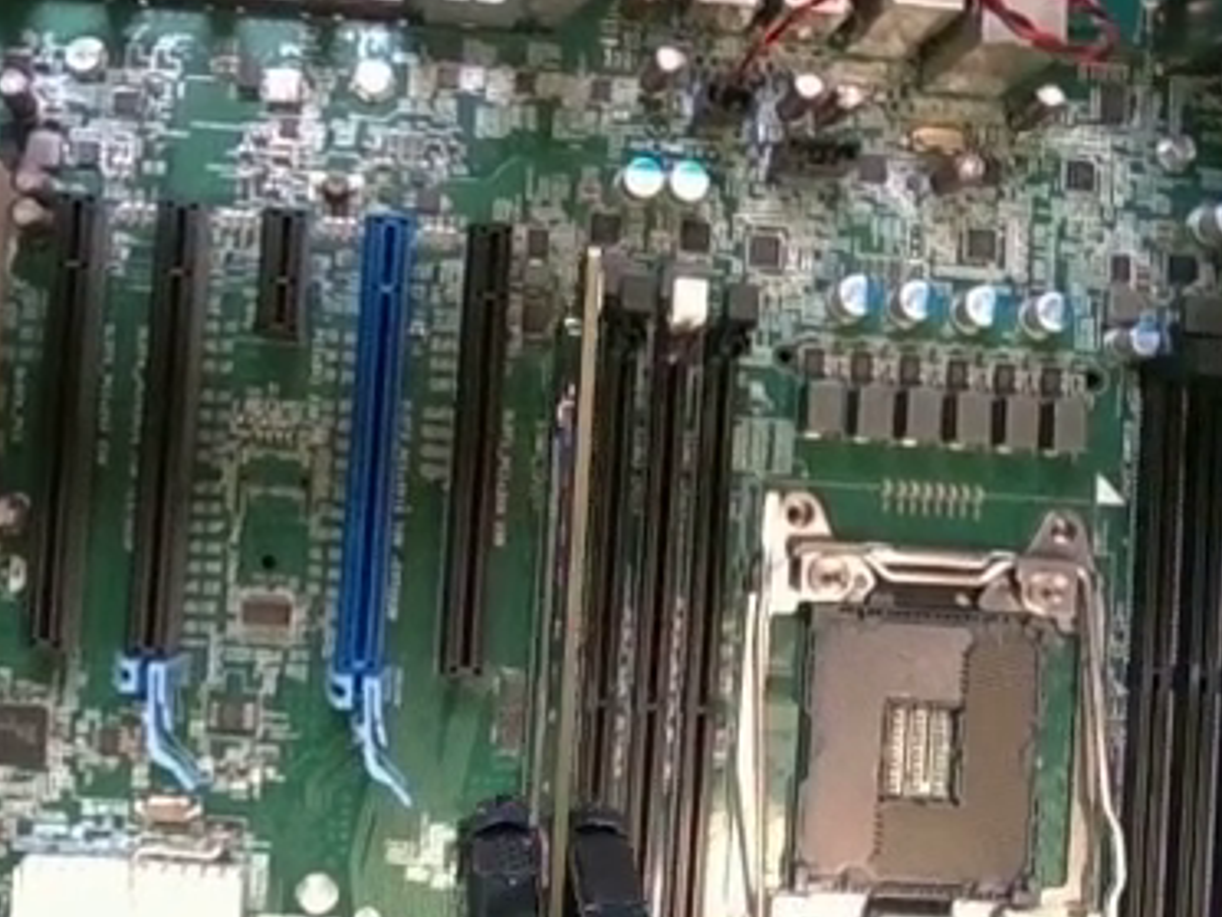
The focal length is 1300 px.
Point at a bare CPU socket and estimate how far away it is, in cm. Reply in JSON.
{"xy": [921, 751], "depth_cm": 26.3}
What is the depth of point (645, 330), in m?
0.256
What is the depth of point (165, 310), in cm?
25.0
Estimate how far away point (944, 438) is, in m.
0.262
